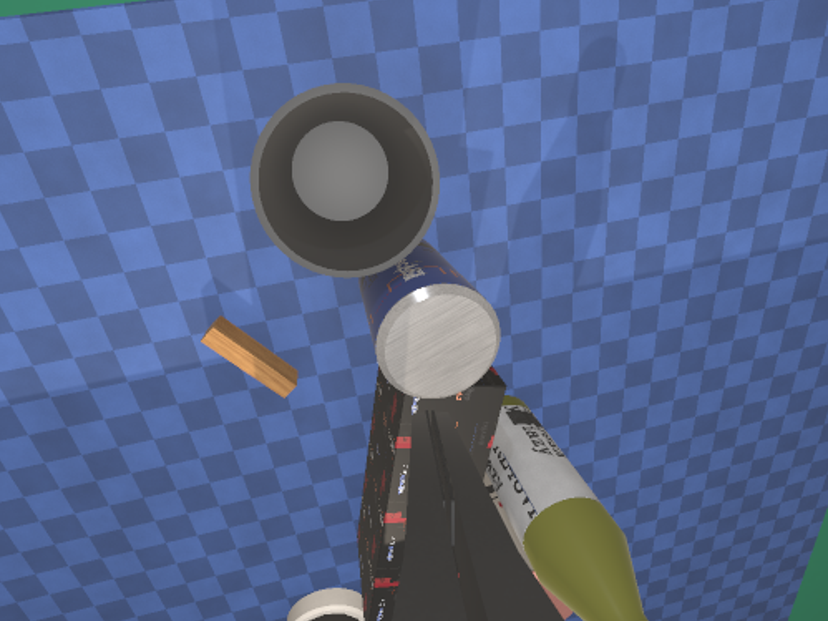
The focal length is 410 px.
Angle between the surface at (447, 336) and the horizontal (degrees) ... 0
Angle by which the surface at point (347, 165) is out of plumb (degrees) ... 90
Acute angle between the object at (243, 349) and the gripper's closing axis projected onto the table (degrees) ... 47
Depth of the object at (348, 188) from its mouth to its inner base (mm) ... 92
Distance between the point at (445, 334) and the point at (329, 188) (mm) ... 139
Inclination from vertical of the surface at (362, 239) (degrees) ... 5
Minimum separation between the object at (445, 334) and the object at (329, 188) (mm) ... 11
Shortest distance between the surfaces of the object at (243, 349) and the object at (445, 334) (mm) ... 83
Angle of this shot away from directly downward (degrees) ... 26
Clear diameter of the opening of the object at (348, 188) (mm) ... 82
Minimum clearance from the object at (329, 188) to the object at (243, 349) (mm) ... 99
